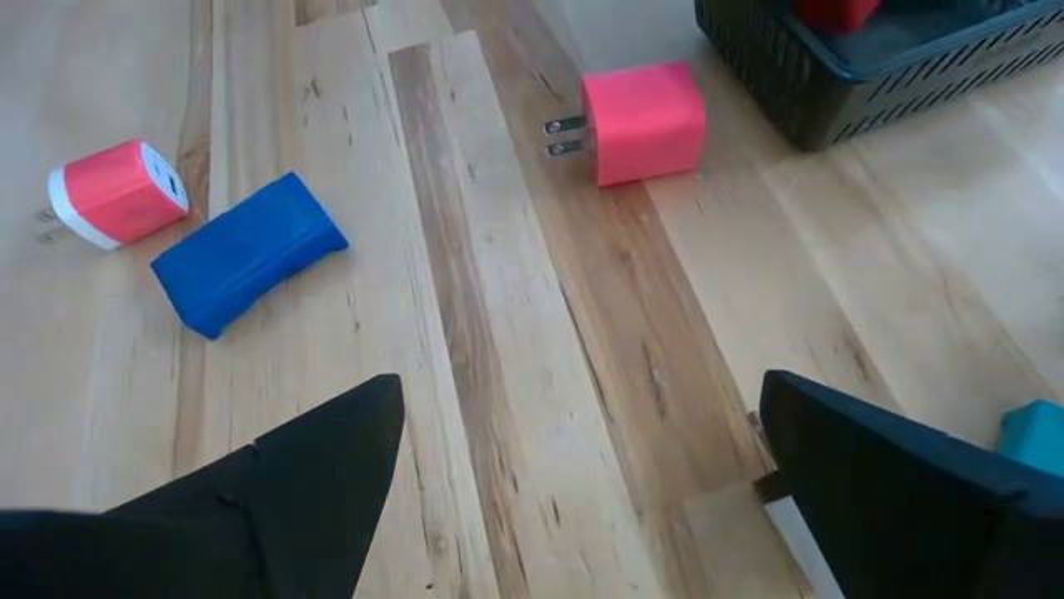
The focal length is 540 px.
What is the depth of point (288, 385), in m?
0.189
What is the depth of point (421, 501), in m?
0.167
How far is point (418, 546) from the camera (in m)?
0.161
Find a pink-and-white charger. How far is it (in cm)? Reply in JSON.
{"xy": [113, 190], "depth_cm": 20.3}
